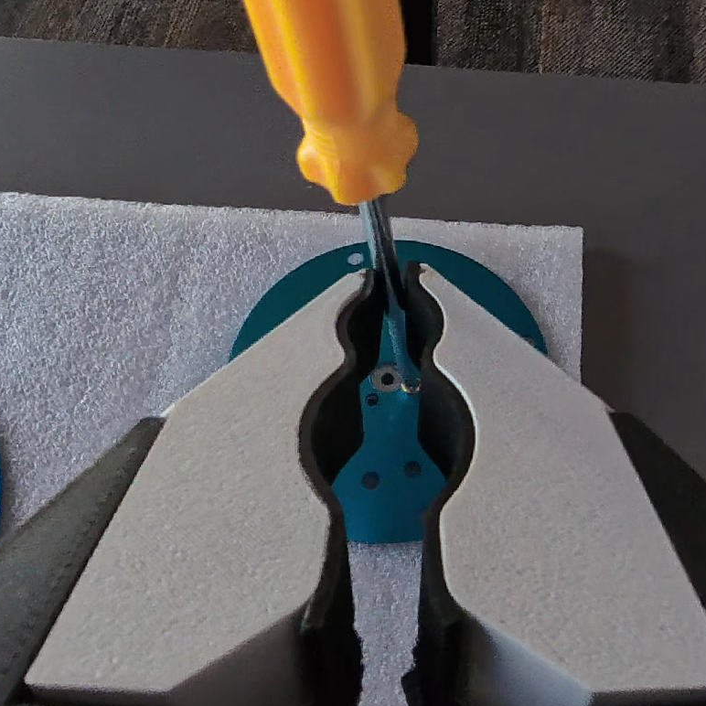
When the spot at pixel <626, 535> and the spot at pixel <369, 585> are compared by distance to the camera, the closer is the spot at pixel <626, 535>.
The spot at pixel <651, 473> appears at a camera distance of 8.4 cm.
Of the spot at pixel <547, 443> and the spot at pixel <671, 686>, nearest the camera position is the spot at pixel <671, 686>.
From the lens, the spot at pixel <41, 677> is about 6.8 cm away.
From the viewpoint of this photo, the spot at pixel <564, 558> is 7.5 cm away.
